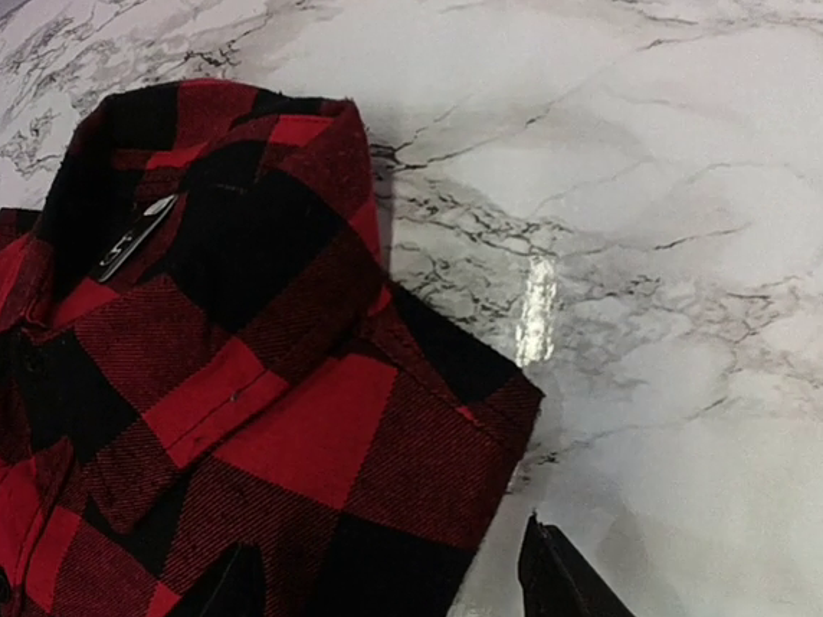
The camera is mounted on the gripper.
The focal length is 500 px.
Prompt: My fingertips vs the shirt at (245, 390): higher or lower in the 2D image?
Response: In the 2D image, the fingertips appear lower than the shirt at (245, 390).

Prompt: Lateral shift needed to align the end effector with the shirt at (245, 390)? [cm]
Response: 3.3cm left to line up with the shirt at (245, 390).

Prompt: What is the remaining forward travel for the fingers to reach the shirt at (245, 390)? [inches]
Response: 1.5in from the fingertips.

